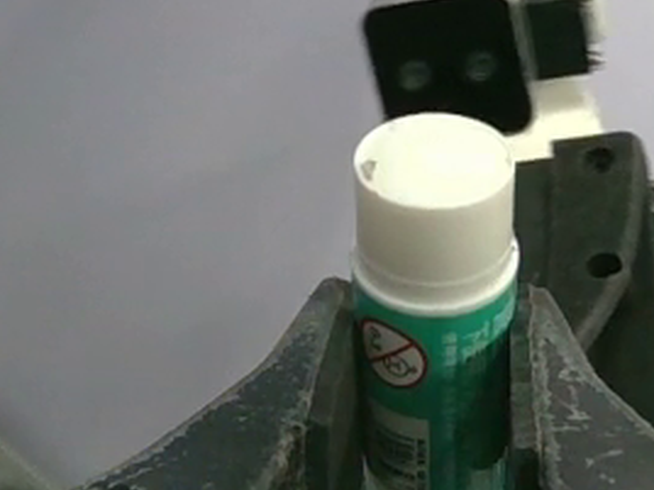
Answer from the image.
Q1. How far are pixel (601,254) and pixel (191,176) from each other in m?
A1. 0.691 m

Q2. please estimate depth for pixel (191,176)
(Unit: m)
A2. 0.891 m

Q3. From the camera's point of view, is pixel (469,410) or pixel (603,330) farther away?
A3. Pixel (603,330)

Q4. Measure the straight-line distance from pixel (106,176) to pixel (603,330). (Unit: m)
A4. 0.732 m

